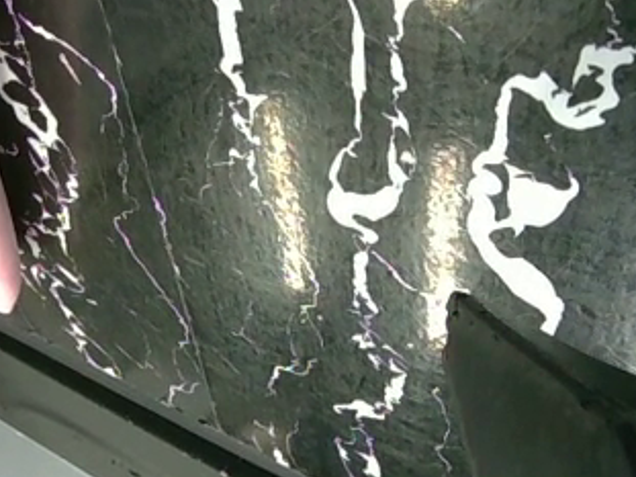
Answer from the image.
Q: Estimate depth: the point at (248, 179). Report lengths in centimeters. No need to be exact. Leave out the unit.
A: 23
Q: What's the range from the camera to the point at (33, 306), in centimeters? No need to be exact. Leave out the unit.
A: 40
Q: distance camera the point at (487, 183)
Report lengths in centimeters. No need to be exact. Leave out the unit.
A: 19
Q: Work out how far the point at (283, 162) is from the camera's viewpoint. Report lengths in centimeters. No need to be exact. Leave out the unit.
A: 22
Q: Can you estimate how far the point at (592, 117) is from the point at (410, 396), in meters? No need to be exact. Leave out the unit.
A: 0.13
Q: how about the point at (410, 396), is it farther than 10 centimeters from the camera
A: yep
